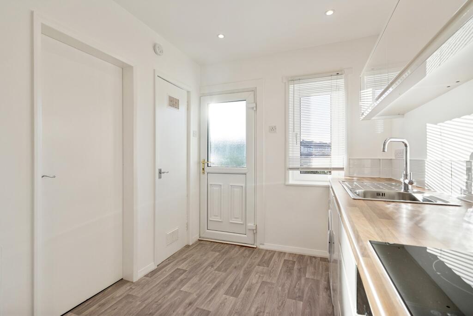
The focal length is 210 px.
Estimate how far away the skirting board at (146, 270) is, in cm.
207.4
